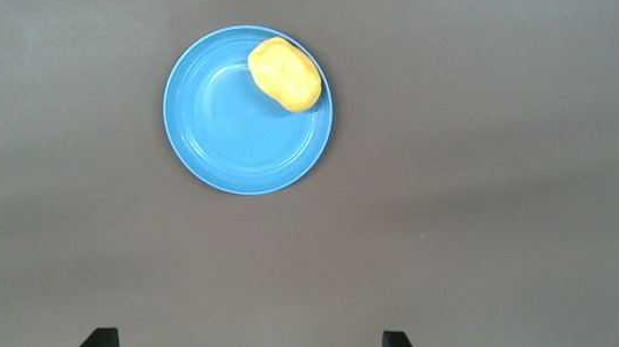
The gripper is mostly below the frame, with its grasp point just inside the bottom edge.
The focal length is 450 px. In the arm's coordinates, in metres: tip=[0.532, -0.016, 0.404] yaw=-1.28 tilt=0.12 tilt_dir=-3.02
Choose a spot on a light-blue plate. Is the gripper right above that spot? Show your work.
Light-blue plate: pixel (233, 136)
Spot straight below the gripper: (279, 151)
Error right in the picture ≈ -0.056 m
Error up in the picture ≈ 0.019 m
Picture right, in the arm's axes = (cos(yaw), sin(yaw)) = (cos(-1.28), sin(-1.28)) = (0.287, -0.958)
Picture up, in the arm's axes = (-sin(yaw), cos(yaw)) = (0.958, 0.287)
Move = error right · picture right + error up · picture up = -0.056 · (0.287, -0.958) + 0.019 · (0.958, 0.287) = (0.002, 0.059) m
New position = tip + move = (0.532, -0.016) + (0.002, 0.059) = (0.534, 0.043) m
Distance to move = √(0.002² + 0.059²) = 0.059 m
Lined up (within 0.02 m)? 0.059 ≥ 0.02, so no
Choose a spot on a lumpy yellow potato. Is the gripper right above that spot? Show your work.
Lumpy yellow potato: pixel (283, 69)
Spot straight below the gripper: (279, 151)
Error right in the picture ≈ 0.007 m
Error up in the picture ≈ 0.099 m
Picture right, in the arm's axes = (cos(yaw), sin(yaw)) = (cos(-1.28), sin(-1.28)) = (0.287, -0.958)
Picture up, in the arm's axes = (-sin(yaw), cos(yaw)) = (0.958, 0.287)
Move = error right · picture right + error up · picture up = 0.007 · (0.287, -0.958) + 0.099 · (0.958, 0.287) = (0.097, 0.022) m
New position = tip + move = (0.532, -0.016) + (0.097, 0.022) = (0.629, 0.006) m
Distance to move = √(0.097² + 0.022²) = 0.099 m
Lined up (within 0.02 m)? 0.099 ≥ 0.02, so no
